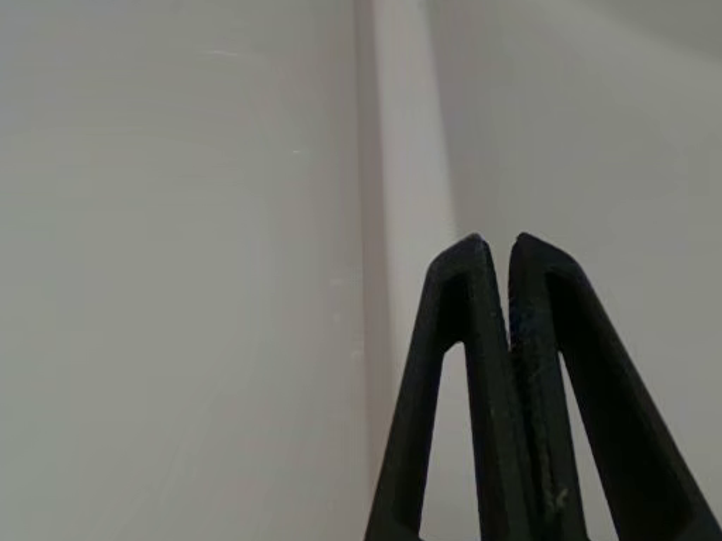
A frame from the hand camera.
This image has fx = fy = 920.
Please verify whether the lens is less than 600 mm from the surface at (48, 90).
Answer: Yep.
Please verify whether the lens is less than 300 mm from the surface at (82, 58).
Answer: Nope.
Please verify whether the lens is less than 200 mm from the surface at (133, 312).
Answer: Nope.
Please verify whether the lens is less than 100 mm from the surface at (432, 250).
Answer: Nope.
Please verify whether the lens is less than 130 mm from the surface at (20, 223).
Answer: Nope.
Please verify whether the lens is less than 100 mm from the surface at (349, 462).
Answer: Nope.
